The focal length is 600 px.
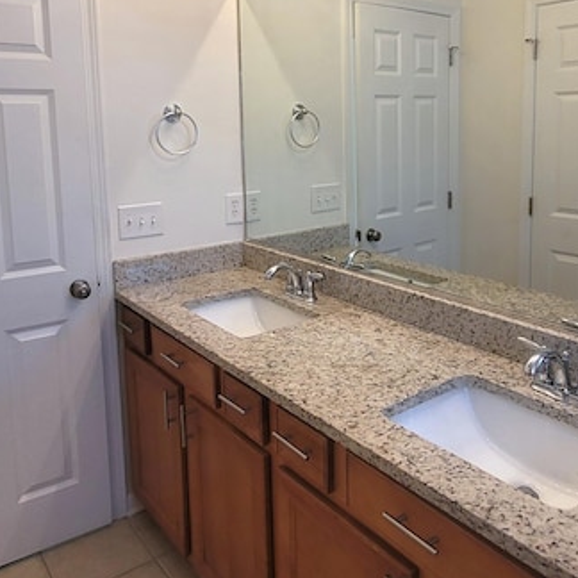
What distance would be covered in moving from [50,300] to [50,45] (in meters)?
0.85

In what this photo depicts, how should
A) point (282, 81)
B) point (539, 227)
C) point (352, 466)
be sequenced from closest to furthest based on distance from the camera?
point (352, 466)
point (539, 227)
point (282, 81)

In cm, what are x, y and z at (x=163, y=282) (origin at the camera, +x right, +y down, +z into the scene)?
(-46, -4, 230)

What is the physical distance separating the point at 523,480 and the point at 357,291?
820 millimetres

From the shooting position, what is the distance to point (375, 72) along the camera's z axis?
1.90 m

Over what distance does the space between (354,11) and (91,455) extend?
6.03 feet

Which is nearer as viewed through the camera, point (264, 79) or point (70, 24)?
point (70, 24)

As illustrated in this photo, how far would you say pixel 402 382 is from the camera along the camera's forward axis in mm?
1409

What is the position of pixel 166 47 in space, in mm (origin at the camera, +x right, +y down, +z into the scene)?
(-450, -896, 2111)

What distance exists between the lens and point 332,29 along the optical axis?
199 centimetres

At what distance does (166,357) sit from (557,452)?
1.18 m

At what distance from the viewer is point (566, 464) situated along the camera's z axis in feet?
4.12

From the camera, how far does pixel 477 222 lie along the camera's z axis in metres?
1.68

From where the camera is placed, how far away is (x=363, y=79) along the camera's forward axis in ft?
6.39

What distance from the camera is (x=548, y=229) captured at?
1.52m

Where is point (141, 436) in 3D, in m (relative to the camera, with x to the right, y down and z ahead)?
(-0.51, 0.50, 2.28)

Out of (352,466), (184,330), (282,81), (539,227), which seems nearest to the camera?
(352,466)

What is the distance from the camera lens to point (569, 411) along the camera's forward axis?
1235 millimetres

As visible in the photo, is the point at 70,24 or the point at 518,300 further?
the point at 70,24

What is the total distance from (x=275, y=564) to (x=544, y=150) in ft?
4.09

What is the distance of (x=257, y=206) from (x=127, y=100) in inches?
25.9

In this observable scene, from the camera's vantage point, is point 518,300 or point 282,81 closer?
point 518,300

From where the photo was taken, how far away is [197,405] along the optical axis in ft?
6.03
